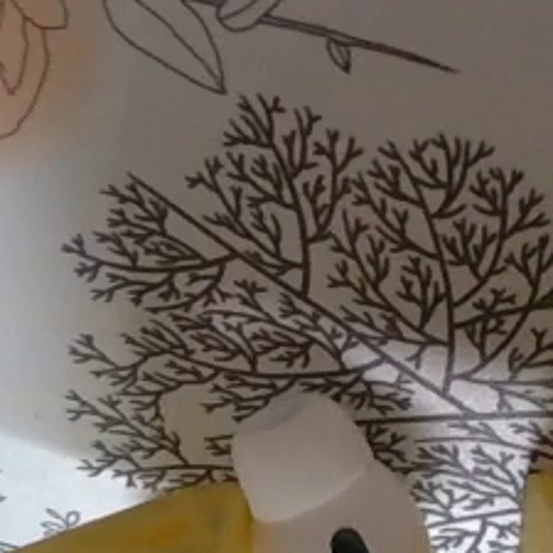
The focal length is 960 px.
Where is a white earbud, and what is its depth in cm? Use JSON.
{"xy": [323, 549], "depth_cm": 8.1}
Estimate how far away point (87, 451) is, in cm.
9.8
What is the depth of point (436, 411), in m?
0.089
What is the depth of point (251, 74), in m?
0.078
